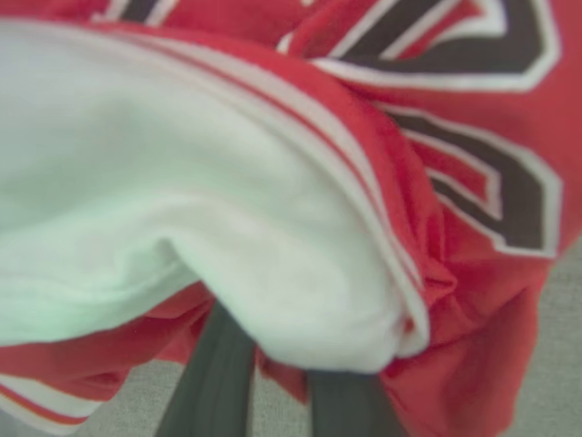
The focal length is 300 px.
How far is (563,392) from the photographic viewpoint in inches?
4.58

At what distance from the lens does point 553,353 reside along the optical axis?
0.11 meters

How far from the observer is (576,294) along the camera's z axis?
0.350 feet

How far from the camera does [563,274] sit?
106 millimetres

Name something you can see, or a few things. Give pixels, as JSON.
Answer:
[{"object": "garment", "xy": [486, 181]}]
